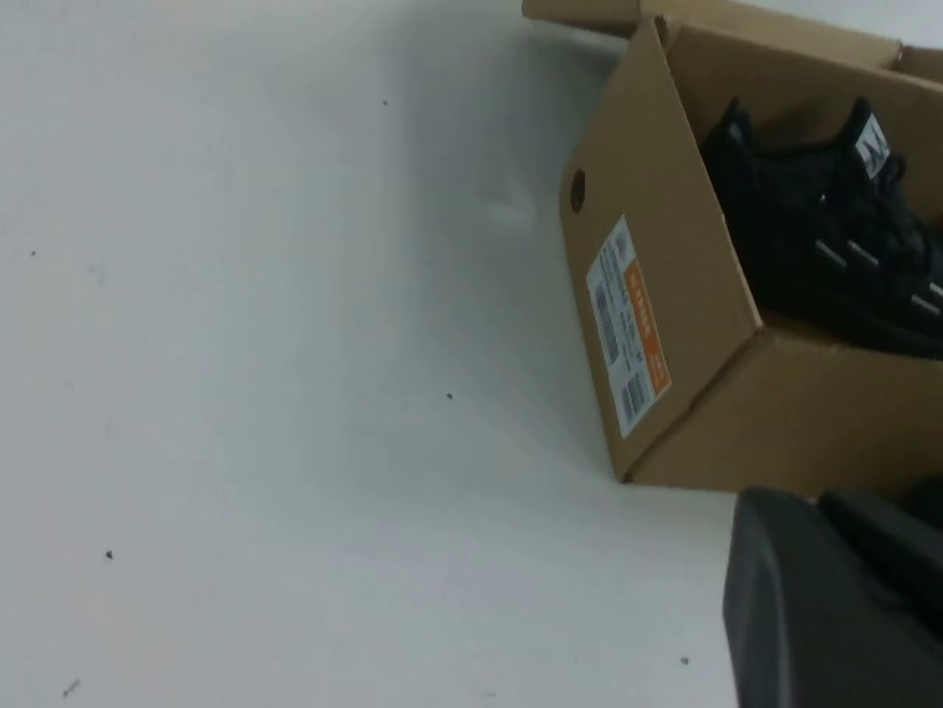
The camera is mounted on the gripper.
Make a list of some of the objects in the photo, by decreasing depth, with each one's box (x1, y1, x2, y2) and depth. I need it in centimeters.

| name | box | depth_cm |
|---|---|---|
| black shoe | [703, 99, 943, 358] | 49.3 |
| brown cardboard shoebox | [525, 0, 943, 496] | 38.0 |

